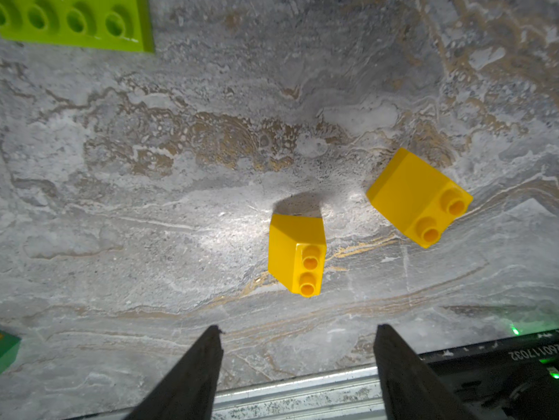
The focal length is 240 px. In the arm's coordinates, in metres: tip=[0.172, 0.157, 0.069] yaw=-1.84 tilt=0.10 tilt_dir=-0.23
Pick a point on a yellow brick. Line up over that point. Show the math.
Yellow brick: pixel (295, 250)
Spot straight below the gripper: (302, 281)
Gap right in the image: about -0.004 m
Gap up in the image: about 0.017 m
Image right, in the arm's axes = (cos(yaw), sin(yaw)) = (cos(-1.84), sin(-1.84)) = (-0.266, -0.964)
Image up, in the arm's axes = (-sin(yaw), cos(yaw)) = (0.964, -0.266)
Move = gap right * image right + gap up * image up = -0.004 * (-0.266, -0.964) + 0.017 * (0.964, -0.266) = (0.017, -0.001) m
Goal = tip + move = (0.172, 0.157) + (0.017, -0.001) = (0.189, 0.156) m
Length of the move = sqrt(0.017^2 + (-0.001)^2) = 0.017 m
Lined up already (within 0.02 m)? 0.017 < 0.02, so yes
